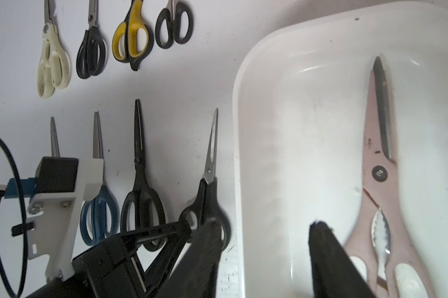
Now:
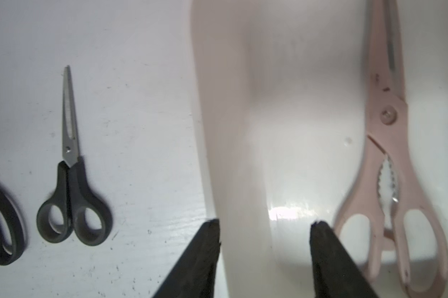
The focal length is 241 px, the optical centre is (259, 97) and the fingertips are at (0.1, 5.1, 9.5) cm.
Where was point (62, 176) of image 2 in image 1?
[201, 190]
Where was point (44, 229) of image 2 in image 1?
[184, 229]
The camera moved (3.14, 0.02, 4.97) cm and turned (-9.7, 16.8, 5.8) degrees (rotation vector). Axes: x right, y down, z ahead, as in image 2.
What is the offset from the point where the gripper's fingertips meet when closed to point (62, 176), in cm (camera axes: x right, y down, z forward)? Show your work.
In image 1: (201, 190)
Lens distortion: small
Corrected for the turn = (201, 190) rotated by (9.7, -16.8, -5.8) degrees = (133, 163)
Shift in x = 133 − 62 = 71 px
Pixels from centre = 133 − 259 = -126 px
Depth = (focal length × move right − pixels from centre × move ahead) / shift = (241 × 3.14 − (-126) × 4.97) / 71 = (756.74 − (-626.22)) / 71 = 1382.96 / 71 = 19.5 cm
Right of the camera ≈ -16.0 cm
Down from the camera ≈ 6.0 cm
From the fingertips = (right, down, depth) − fingertips = (-16.0, 6.0, 19.5) − (0.1, 5.1, 9.5) = (-16.1, 0.9, 10.0) cm
Between the fingers? no
